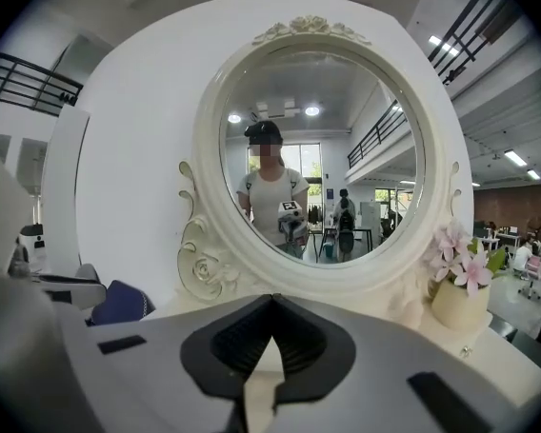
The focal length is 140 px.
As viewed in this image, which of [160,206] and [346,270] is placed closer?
[346,270]

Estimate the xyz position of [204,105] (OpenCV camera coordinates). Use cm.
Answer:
(-14.6, -24.9, 26.2)

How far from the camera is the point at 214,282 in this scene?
0.261 m

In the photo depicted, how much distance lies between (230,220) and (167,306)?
25.9 cm

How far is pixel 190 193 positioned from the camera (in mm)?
270

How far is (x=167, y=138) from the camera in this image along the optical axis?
1.073ft

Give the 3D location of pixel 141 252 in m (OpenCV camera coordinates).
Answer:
(-0.412, 0.110, 0.361)

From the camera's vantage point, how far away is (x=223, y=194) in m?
0.258

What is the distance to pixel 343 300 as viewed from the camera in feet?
0.751

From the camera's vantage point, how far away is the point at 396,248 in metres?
0.213

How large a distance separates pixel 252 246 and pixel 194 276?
16.1 cm

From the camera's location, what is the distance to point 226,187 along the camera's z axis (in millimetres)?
265

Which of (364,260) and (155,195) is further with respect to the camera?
(155,195)

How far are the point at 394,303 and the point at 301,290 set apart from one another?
0.209m

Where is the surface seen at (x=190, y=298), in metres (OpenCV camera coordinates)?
(-0.190, 0.190, 0.283)

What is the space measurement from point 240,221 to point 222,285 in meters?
0.141

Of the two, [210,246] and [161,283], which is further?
[161,283]

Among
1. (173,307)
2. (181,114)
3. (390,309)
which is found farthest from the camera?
(181,114)

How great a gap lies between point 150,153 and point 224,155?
0.270 meters

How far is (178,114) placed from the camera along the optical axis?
0.320 m

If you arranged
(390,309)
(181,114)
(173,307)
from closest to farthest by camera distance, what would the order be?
(390,309) → (173,307) → (181,114)

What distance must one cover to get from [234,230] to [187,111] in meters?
0.358

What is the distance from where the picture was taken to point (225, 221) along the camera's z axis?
251 millimetres
